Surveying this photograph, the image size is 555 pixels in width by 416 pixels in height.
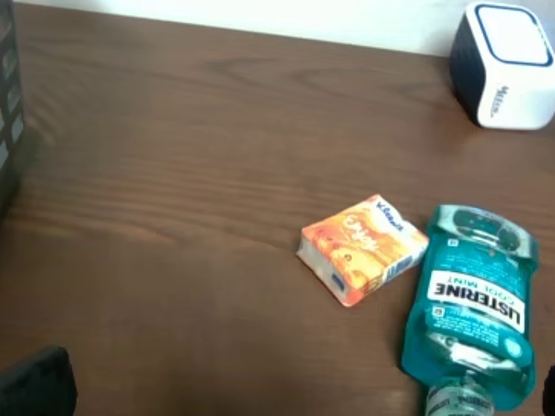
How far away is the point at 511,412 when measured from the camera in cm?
26.9

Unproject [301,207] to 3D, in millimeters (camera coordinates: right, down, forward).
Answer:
(19, -1, 374)

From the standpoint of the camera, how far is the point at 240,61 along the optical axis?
1.747ft

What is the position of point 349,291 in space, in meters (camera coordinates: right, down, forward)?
(0.044, 0.050, 0.298)

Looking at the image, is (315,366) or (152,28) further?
(152,28)

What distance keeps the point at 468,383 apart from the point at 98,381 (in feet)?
0.621

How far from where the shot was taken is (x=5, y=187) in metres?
0.333

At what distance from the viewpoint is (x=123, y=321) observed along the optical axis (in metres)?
0.286

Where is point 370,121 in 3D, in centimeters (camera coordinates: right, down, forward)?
(9.1, -8.4, 47.5)

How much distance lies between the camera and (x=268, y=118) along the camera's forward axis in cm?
45.7

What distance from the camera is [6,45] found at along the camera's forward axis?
0.969 feet

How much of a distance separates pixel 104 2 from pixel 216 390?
483 mm

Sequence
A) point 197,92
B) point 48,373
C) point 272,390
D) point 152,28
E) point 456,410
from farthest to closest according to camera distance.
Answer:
point 152,28, point 197,92, point 272,390, point 456,410, point 48,373

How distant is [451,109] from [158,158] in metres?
0.308

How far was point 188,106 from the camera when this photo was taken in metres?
0.457

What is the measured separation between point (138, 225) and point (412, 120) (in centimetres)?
28.8

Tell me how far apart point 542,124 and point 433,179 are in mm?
170

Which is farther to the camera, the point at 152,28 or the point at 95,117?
the point at 152,28

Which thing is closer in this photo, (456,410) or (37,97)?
(456,410)

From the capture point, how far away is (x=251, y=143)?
1.397 ft

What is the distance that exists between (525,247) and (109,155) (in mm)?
310

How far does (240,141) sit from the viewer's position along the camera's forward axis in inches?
16.77

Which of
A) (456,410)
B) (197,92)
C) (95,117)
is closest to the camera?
(456,410)
